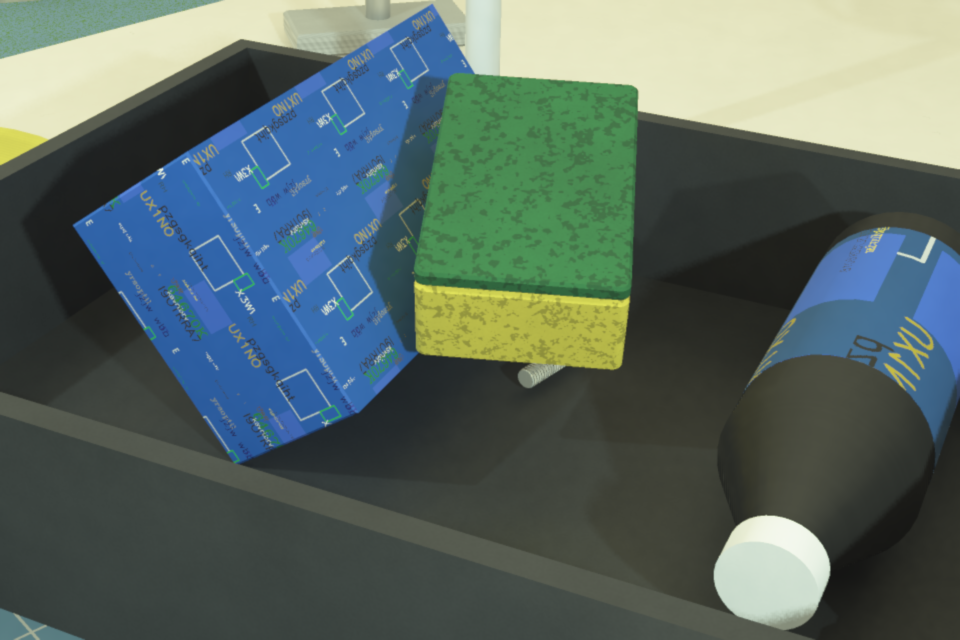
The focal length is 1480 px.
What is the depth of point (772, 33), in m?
0.95
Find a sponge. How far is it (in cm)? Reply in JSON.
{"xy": [529, 222], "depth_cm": 48.8}
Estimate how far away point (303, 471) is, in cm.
51.5
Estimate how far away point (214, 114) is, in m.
0.67
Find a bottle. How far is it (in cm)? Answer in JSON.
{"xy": [842, 417], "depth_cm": 44.0}
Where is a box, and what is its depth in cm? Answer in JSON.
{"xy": [290, 243], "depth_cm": 48.4}
